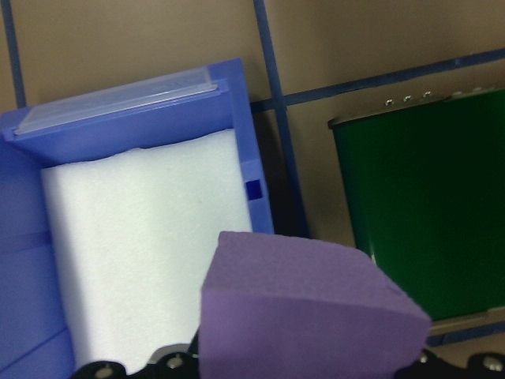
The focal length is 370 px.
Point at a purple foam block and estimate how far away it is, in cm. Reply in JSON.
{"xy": [295, 308], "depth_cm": 9.6}
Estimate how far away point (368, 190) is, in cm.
26.3
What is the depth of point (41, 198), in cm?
30.5
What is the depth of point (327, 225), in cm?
33.1
